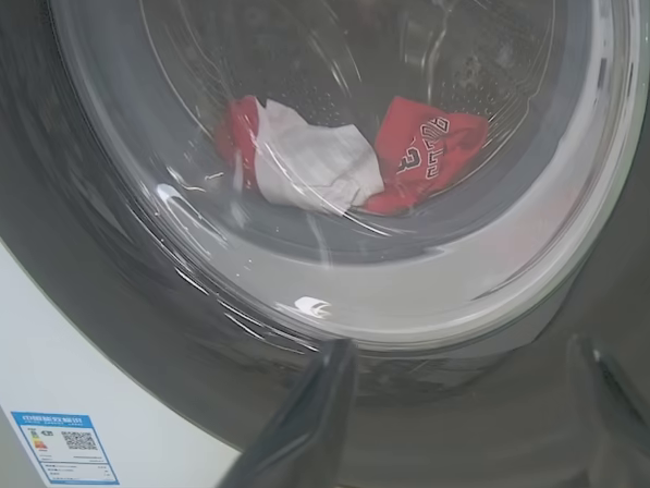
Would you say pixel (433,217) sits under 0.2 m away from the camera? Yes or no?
no
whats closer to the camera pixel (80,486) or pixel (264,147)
pixel (264,147)
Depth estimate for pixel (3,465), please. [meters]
about 0.660 m
